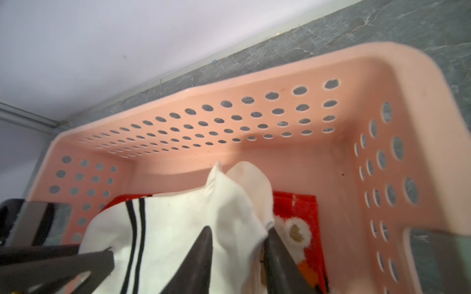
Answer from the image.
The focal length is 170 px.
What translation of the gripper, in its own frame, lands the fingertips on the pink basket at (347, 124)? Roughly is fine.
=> 3 inches right, 2 inches up and 2 inches forward, gripper frame.
